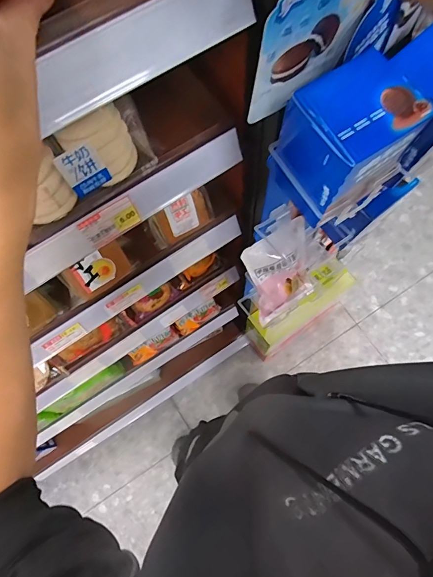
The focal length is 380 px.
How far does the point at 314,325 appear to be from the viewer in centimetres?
153.2

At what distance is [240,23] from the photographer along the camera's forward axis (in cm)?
31.2

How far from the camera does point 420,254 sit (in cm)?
166.5

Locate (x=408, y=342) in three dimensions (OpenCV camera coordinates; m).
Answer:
(0.789, 0.226, 1.515)

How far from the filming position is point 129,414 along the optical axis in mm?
1390

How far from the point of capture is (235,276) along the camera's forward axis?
0.874 metres

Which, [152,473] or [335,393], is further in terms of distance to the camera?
[152,473]

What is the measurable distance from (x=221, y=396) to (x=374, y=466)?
51.66 inches

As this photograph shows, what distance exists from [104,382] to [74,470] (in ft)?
2.466

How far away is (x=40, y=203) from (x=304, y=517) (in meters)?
0.350

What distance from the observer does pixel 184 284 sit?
0.820 metres

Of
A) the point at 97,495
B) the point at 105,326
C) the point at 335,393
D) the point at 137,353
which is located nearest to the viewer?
the point at 335,393

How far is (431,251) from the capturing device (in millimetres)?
1672

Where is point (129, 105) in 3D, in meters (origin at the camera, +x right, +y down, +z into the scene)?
(-0.081, -0.172, 0.367)

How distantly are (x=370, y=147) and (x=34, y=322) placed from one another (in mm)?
490

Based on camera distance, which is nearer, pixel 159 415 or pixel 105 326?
pixel 105 326

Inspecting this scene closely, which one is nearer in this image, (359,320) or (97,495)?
(97,495)

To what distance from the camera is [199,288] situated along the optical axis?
2.759ft

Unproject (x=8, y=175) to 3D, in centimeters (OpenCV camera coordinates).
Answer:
(-11.1, -6.0, 20.8)

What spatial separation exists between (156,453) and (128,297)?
106.0cm

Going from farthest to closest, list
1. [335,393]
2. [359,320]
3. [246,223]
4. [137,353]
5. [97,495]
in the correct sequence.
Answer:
[359,320] → [97,495] → [137,353] → [246,223] → [335,393]

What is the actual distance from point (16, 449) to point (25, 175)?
18.3 cm

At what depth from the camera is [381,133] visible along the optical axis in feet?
0.976
